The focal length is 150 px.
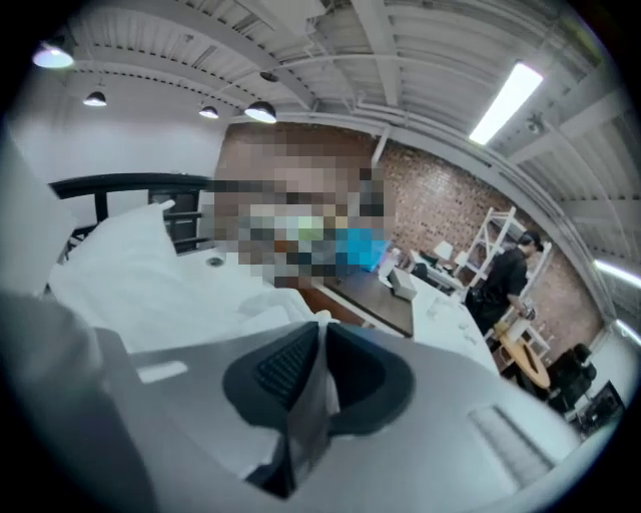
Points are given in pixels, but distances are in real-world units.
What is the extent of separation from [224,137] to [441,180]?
677.0cm

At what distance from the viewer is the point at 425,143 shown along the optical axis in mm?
1902

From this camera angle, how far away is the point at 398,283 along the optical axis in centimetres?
76.6

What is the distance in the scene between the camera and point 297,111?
285.9cm

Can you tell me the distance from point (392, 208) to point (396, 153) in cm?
98.1

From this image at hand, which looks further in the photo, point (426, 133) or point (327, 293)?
point (426, 133)

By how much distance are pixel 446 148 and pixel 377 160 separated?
3.946ft

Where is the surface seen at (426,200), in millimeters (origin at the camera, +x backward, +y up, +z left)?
(-2129, 796, -1704)

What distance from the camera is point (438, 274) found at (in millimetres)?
1596

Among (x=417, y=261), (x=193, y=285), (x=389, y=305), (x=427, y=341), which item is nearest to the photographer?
(x=193, y=285)

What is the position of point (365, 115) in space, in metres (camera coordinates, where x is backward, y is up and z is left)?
(-2.203, 2.487, -0.795)

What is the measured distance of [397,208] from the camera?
93.53 inches

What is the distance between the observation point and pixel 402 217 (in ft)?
7.76

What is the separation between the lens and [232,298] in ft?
1.24

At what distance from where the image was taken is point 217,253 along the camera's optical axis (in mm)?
528

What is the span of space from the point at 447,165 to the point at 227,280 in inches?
121.90

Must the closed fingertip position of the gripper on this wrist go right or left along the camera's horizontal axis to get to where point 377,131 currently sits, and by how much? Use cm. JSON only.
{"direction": "right", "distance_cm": 98.9}

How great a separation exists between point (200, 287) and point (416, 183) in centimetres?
288.1

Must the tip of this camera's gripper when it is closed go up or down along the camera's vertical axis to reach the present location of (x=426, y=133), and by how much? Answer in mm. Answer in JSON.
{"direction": "up", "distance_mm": 1987}

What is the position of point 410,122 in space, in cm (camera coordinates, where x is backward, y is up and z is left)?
(-168.0, 191.4, -132.6)

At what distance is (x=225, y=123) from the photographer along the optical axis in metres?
3.93

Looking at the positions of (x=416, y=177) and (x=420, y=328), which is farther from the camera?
(x=416, y=177)

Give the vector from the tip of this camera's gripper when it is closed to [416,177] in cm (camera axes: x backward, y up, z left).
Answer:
(-202.8, 124.3, -156.7)

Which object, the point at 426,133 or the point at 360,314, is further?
the point at 426,133

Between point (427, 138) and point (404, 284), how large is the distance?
8.696 feet

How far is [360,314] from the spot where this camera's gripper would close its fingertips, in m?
0.57

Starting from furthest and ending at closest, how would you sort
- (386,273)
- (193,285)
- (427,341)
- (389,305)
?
(386,273)
(389,305)
(427,341)
(193,285)
